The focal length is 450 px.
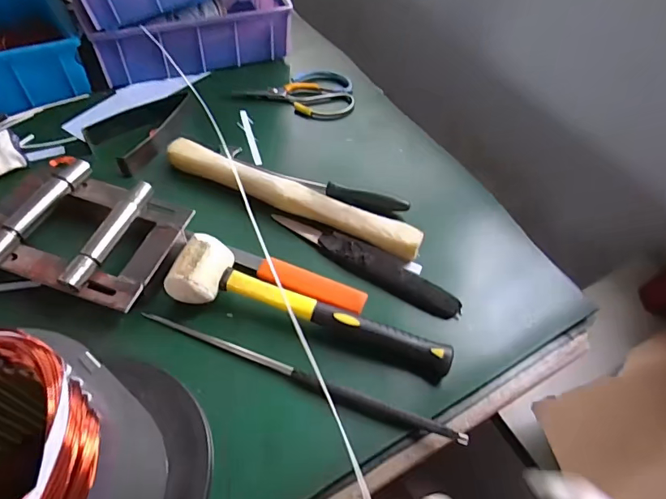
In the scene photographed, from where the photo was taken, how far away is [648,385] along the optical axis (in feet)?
1.974

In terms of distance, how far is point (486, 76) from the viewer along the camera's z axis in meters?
0.966

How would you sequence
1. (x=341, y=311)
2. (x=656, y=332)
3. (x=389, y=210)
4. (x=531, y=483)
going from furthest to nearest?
(x=656, y=332) > (x=389, y=210) > (x=341, y=311) > (x=531, y=483)

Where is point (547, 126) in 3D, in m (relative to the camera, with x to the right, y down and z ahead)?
(0.435, -0.248, 0.915)

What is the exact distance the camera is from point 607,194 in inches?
32.23

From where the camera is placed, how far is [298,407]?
0.404 metres

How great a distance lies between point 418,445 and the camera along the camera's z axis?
410mm

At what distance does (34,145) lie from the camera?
23.09 inches

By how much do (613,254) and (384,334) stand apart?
23.80 inches

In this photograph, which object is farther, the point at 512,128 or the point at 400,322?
the point at 512,128

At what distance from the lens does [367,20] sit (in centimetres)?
99.0

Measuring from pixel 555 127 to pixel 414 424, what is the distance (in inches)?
29.02

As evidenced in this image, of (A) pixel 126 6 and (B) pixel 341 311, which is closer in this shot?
(B) pixel 341 311

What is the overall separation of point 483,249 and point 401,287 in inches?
6.02

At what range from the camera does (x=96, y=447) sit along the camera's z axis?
232mm

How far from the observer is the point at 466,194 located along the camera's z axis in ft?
1.968

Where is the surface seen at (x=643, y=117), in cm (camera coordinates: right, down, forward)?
(50.6, -21.4, 73.7)

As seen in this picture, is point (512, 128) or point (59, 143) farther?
point (512, 128)

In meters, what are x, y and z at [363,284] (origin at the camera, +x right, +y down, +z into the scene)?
(0.035, 0.040, 0.512)

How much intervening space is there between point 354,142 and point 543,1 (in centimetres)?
49.2

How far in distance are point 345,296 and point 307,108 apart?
328 millimetres

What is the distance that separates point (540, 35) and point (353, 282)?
0.669 m

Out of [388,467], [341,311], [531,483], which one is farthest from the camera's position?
[341,311]
